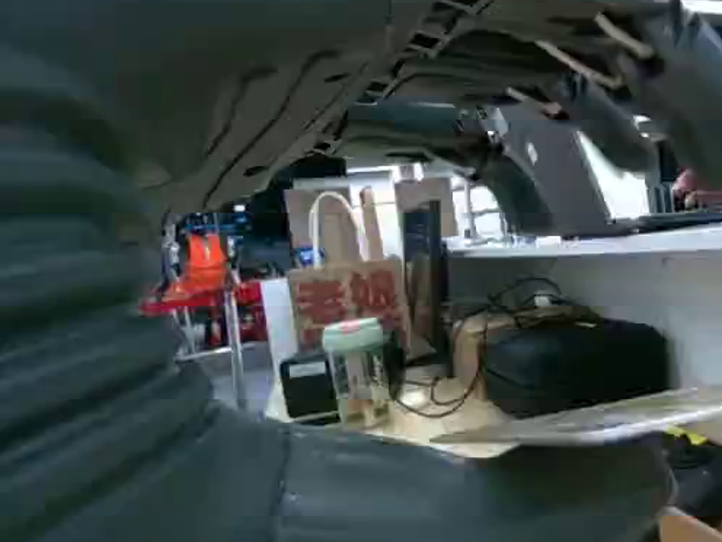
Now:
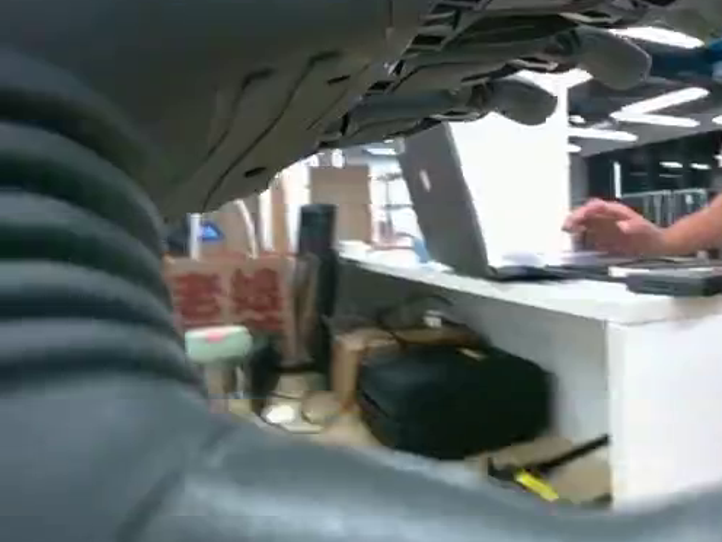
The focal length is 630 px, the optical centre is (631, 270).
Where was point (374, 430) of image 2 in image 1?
[500, 404]
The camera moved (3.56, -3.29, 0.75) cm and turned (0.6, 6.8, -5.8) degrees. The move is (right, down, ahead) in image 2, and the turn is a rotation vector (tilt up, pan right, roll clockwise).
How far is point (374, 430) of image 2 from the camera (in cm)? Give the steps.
In image 1: (500, 404)
Lens distortion: small
Corrected for the turn = (500, 404) rotated by (-0.6, -6.8, 5.8) degrees = (405, 397)
Parallax in y = 397 - 430 = -33 px
Pixels from centre = 397 - 270 = 127 px
Depth = (focal length * move down - pixels from centre * move ahead) / parallax = (630 * (-3.29) - 127 * 0.75) / (-33) = (-2072.7 - 95.25) / (-33) = -2167.95 / (-33) = 65.7 cm
